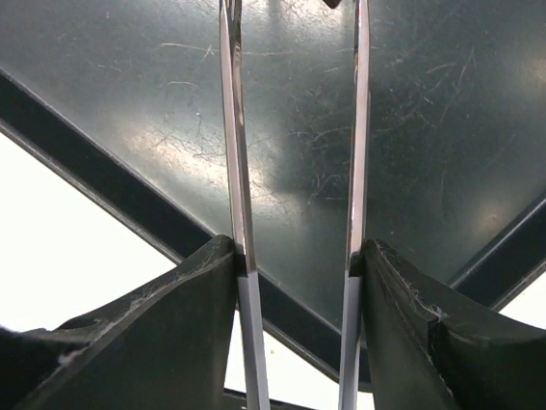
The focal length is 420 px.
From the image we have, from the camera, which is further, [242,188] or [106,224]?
[106,224]

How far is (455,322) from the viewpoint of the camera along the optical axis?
7.0 cm

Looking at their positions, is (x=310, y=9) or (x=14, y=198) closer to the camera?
(x=310, y=9)

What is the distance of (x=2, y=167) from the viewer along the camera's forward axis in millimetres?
255

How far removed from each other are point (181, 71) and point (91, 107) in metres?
0.055

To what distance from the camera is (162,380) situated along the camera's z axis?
7.3 cm

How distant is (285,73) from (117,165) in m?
0.108

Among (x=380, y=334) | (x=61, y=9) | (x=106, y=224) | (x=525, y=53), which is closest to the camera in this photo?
(x=380, y=334)

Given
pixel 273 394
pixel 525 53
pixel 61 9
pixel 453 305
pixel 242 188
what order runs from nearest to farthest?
pixel 453 305, pixel 242 188, pixel 525 53, pixel 61 9, pixel 273 394

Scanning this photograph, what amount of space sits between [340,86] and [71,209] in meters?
0.173

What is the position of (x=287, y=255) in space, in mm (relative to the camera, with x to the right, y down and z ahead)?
(9, 29, 248)

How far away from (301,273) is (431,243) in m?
0.078

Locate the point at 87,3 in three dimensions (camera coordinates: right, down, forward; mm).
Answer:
(-95, -103, 218)

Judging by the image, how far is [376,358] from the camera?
111 millimetres

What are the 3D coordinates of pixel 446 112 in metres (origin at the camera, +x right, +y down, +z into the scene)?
(0.091, -0.048, 0.211)

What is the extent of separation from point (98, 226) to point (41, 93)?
0.080 m

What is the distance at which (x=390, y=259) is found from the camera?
4.38 inches

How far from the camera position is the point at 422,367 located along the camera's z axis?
0.069m

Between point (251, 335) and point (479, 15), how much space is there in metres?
0.182

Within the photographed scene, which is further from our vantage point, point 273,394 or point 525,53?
point 273,394

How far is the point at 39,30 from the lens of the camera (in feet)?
0.739

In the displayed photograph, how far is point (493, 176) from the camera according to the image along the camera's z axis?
21.8 cm

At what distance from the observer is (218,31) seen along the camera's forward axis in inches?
8.41
